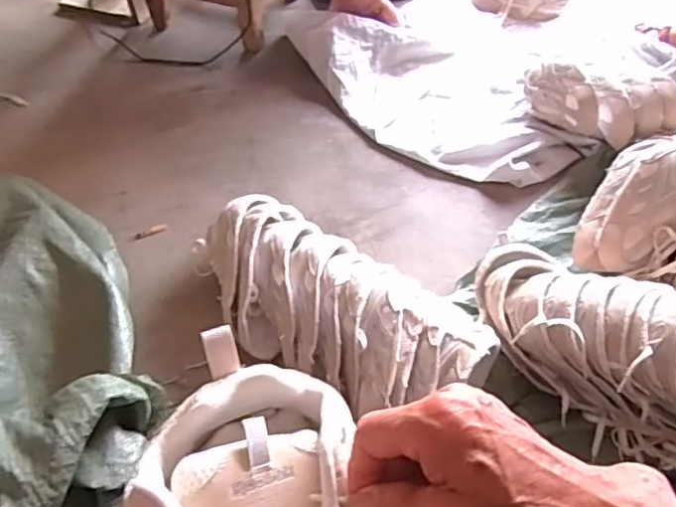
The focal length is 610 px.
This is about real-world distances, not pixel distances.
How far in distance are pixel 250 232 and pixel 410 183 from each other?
0.366m

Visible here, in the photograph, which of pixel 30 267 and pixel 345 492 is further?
pixel 30 267

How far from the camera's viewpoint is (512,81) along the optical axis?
1.295 metres

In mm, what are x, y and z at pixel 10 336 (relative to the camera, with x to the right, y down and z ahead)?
(-405, 102, 833)

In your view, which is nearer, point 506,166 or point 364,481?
point 364,481

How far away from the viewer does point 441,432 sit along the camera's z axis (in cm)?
26.9

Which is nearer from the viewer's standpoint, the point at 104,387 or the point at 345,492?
the point at 345,492

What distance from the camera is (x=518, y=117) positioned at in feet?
3.980

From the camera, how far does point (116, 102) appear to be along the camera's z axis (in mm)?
1288

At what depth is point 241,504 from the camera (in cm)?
31.3

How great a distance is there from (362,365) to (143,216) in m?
0.521

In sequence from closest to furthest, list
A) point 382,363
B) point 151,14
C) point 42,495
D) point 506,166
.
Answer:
point 42,495
point 382,363
point 506,166
point 151,14

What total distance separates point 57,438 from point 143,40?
1.020 meters

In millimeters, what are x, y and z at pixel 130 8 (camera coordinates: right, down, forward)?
(-472, -569, 1451)

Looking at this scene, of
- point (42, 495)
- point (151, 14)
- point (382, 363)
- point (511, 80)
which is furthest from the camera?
point (151, 14)

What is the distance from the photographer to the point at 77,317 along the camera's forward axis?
2.864ft

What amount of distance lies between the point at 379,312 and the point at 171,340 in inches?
14.09

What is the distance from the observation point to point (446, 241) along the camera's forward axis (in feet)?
3.513

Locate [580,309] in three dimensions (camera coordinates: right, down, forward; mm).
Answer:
(320, 74, 768)

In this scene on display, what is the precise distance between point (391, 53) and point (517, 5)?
16.37 inches

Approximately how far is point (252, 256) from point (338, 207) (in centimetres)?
26.0

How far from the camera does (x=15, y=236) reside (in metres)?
0.879

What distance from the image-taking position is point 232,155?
1.212 meters
